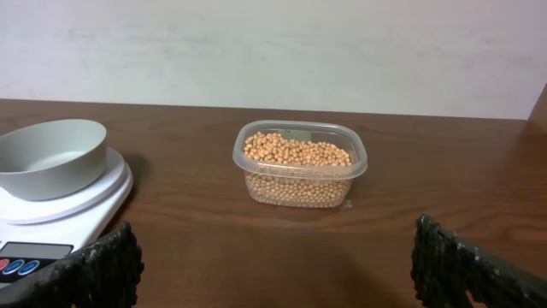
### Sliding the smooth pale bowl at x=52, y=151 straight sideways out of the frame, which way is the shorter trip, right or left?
Left.

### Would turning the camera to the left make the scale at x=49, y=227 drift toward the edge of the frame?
No.

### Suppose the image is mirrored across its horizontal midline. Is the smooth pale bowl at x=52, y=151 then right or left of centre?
Left.

